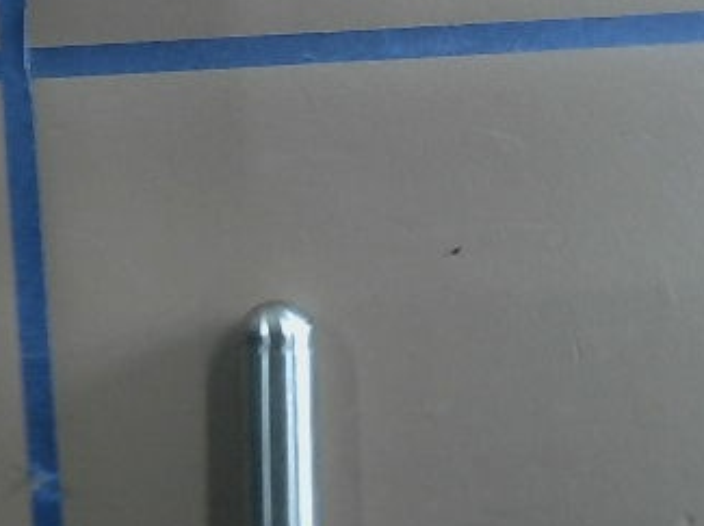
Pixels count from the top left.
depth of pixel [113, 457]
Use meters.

about 0.327 meters

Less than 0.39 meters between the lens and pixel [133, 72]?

yes

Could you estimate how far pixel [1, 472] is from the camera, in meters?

about 0.327 meters

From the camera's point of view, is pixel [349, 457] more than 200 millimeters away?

yes

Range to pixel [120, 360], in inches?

about 12.7 inches

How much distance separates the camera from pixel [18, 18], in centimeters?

about 31.0 centimeters

